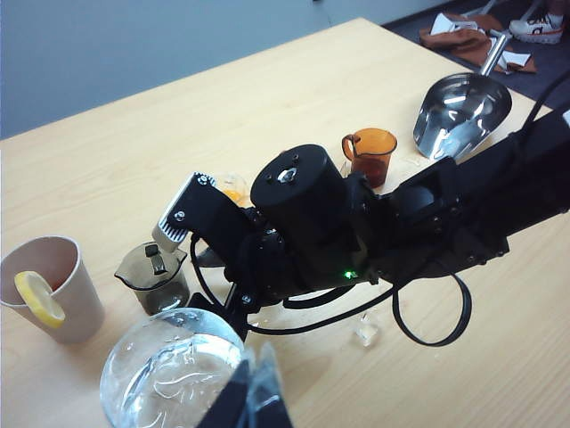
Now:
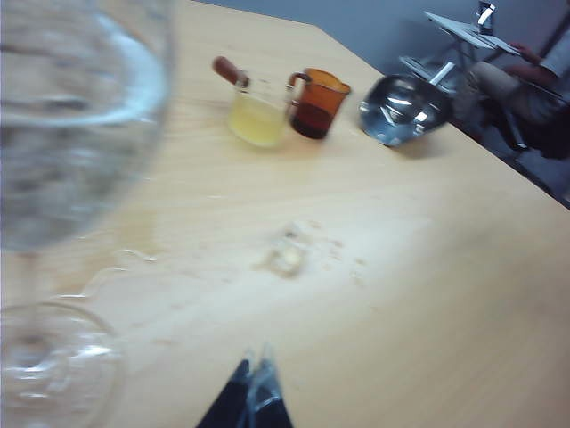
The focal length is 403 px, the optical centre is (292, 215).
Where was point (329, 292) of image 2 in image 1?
[407, 353]
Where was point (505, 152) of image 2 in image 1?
out of view
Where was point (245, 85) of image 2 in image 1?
hidden
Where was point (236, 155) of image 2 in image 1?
hidden
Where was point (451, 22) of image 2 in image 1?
out of view
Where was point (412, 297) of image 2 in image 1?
[479, 336]
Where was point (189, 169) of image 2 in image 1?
hidden
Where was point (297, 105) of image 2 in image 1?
[354, 165]
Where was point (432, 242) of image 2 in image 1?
[498, 268]
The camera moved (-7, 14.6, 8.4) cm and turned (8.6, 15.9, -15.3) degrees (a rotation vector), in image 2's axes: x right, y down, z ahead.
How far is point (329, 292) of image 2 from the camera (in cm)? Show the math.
In image 1: (407, 353)
Lens distortion: small
Without the rotation = (407, 353) rotated by (-8.6, -15.9, 15.3) degrees = (247, 432)
Disparity in y = 432 - 292 = 140 px
Pixels from centre = 432 - 215 = 217 px
Depth = (focal length * move down - pixels from centre * move ahead) / disparity = (403 * 14.6 - 217 * 8.4) / 140 = (5883.8 - 1822.8) / 140 = 4061 / 140 = 29.0 cm
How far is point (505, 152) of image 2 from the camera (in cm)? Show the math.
In image 1: out of view, so can't triangulate
Depth by eye ≈ 274.8 cm
